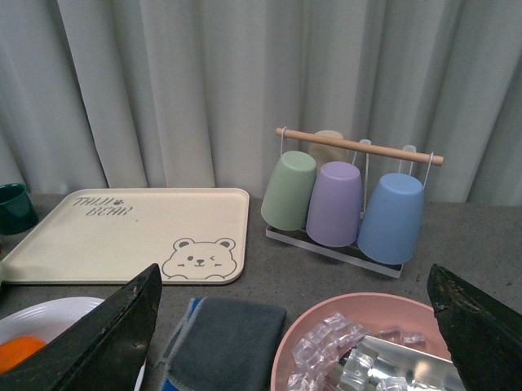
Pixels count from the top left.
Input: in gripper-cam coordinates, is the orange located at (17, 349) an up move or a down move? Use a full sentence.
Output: To point right at the orange located at (17, 349), the image-frame shift for the gripper is down.
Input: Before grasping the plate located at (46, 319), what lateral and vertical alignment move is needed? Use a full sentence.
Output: Pointing the fingers straight at the plate located at (46, 319) calls for a shift of 28.3 cm left and 26.8 cm down.
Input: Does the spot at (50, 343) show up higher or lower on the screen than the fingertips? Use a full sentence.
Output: The spot at (50, 343) is lower in the image.
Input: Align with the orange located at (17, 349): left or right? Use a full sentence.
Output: To grasp the orange located at (17, 349), the jaws have to slide left.
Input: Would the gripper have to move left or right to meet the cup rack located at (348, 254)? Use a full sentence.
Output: The cup rack located at (348, 254) is positioned to the gripper's right.
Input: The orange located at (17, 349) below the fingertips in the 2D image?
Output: Yes.
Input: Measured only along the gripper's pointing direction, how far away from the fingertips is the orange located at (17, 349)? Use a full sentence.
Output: Counting only the direction the gripper points, the orange located at (17, 349) is ahead of the jaw tips by 15.2 cm.
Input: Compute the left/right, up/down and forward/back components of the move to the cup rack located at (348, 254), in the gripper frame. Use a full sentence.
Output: In the end effector's own frame, reaching the cup rack located at (348, 254) takes a move of 12.8 cm right, 26.2 cm down and 32.4 cm forward.
